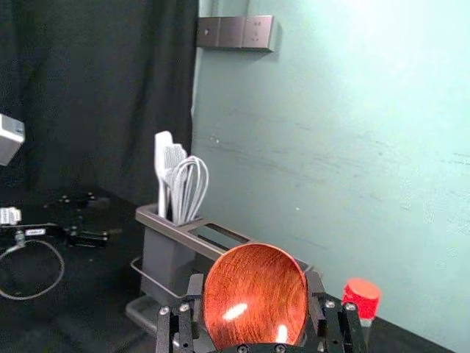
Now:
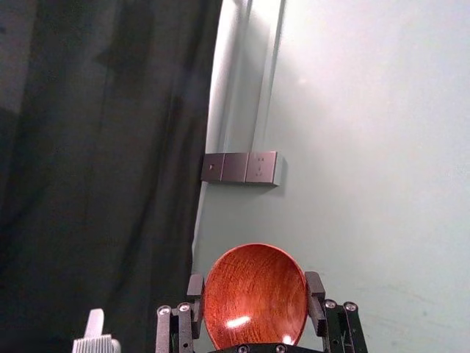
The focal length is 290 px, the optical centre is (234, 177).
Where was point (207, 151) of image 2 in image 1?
[201, 14]
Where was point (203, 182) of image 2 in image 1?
[199, 48]
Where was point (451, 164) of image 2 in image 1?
[430, 30]
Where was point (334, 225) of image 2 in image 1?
[321, 87]
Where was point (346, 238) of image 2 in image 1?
[330, 99]
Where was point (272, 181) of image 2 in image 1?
[267, 46]
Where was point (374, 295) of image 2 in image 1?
[346, 143]
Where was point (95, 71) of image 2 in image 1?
out of view
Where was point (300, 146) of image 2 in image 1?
[297, 10]
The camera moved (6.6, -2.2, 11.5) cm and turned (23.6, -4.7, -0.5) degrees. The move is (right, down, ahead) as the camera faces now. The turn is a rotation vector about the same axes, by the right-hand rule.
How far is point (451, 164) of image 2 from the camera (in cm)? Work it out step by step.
In image 1: (430, 30)
Lens distortion: small
With the camera's turn undone = (430, 30) rotated by (-23.6, 4.7, 0.5) degrees = (443, 158)
Shift in x = 443 - 451 = -8 px, too small to triangulate
Depth ≈ 55.4 cm
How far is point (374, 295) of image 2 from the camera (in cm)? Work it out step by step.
In image 1: (346, 143)
Lens distortion: small
With the camera's turn undone = (346, 143) rotated by (-23.6, 4.7, 0.5) degrees = (379, 267)
Shift in y = 267 - 295 = -28 px
Pixels from centre = 267 - 177 = 90 px
Depth = (focal length × move down - pixels from centre × move ahead) / shift = (290 × (-2.2) - 90 × 11.5) / (-28) = (-638 - 1035) / (-28) = -1673 / (-28) = 59.8 cm
